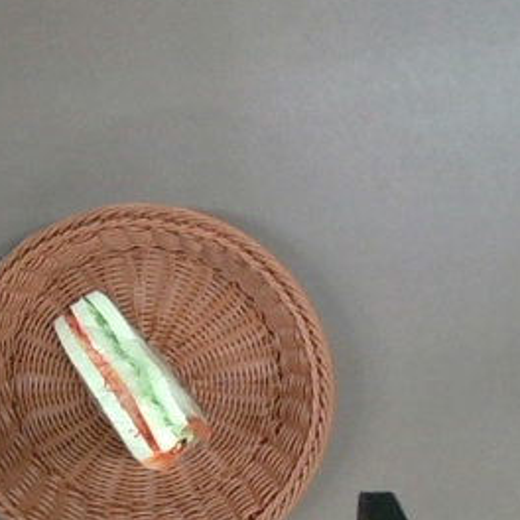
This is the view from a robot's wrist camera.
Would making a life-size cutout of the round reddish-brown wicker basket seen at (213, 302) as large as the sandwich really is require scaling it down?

yes

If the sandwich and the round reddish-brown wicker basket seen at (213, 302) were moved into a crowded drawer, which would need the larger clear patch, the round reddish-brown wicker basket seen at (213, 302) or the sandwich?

the round reddish-brown wicker basket

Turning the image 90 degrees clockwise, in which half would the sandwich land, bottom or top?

top

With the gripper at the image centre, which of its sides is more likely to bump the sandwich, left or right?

left

